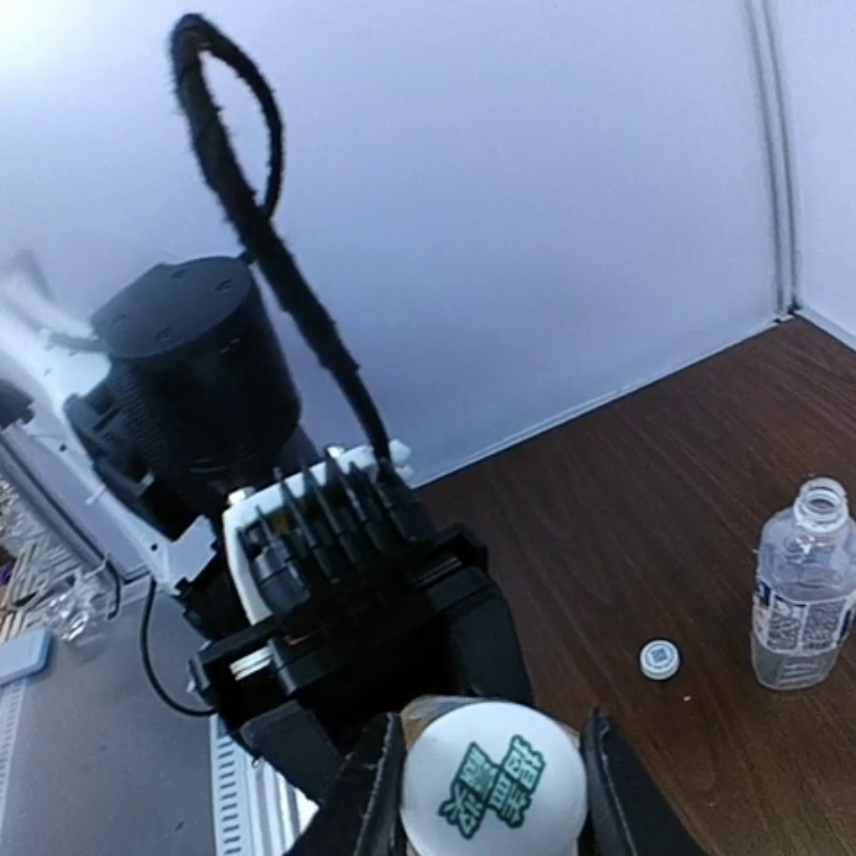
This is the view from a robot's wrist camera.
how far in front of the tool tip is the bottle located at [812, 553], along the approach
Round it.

18 cm.

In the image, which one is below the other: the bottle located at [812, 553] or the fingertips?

In the image, the fingertips are below the bottle located at [812, 553].

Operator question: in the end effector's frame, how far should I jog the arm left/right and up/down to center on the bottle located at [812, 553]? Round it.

Move the gripper 18 cm right and 10 cm down.

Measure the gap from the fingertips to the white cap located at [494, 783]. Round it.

roughly 2 cm

